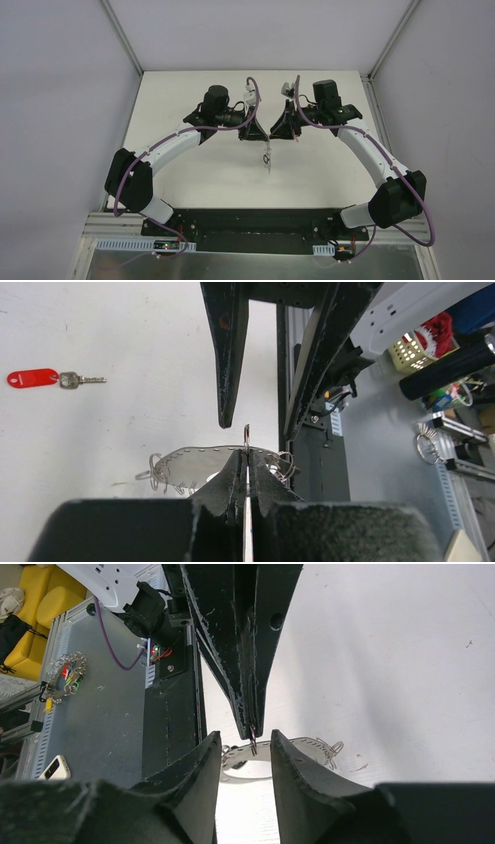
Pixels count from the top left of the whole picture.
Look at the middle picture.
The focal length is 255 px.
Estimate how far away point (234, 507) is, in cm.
7.0
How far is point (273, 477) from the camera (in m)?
0.098
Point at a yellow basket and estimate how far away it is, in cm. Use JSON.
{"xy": [412, 349], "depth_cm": 70.3}
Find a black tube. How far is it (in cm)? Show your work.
Location: (446, 369)
Edges: (444, 356), (456, 380)
Size in the image = sqrt((456 - 444)^2 + (380 - 356)^2) = 27 px
True size: about 6.5 cm
Distance = focal length * true size / size in the image = 255 * 6.5 / 27 = 61.4 cm
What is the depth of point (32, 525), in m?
0.258
